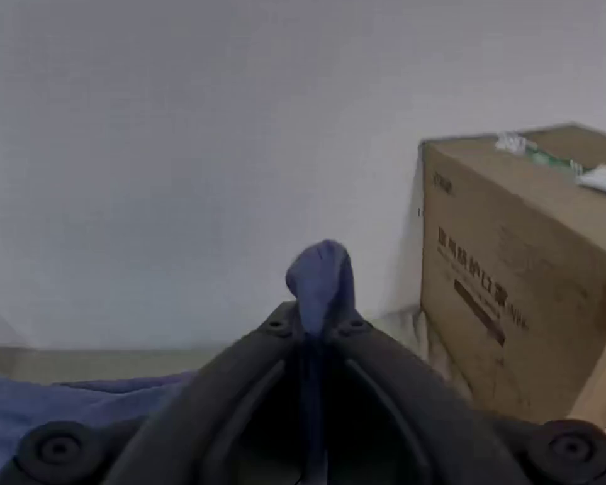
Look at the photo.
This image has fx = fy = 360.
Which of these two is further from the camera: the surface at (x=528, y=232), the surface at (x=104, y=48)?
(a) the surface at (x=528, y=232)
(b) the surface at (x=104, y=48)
(b) the surface at (x=104, y=48)
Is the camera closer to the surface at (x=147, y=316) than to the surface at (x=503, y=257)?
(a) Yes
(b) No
(b) No
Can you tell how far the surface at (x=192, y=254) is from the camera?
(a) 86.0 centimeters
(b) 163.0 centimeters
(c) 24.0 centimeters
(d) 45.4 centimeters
(a) 86.0 centimeters
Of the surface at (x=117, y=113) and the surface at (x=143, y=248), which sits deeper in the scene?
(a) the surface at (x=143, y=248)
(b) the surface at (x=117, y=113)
(a) the surface at (x=143, y=248)
